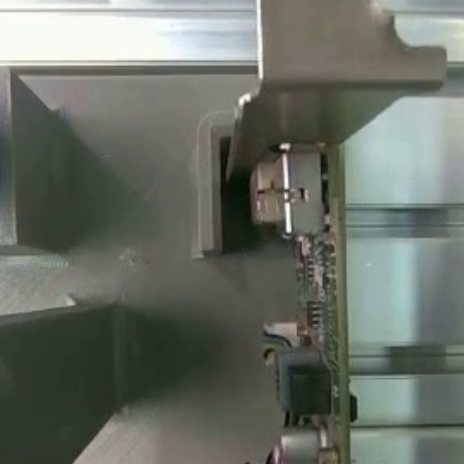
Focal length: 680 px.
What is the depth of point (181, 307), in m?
0.190
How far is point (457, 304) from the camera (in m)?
0.196
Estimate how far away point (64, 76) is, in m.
0.188
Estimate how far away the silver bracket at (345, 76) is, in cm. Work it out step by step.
Real size ≈ 1.8 cm
Edges: (259, 63), (435, 90)
Size in pixels = sqrt((435 - 259)^2 + (90 - 63)^2) = 178 px
Distance from the camera = focal length * real size / size in pixels = 680 * 1.8 / 178 = 6.9 cm
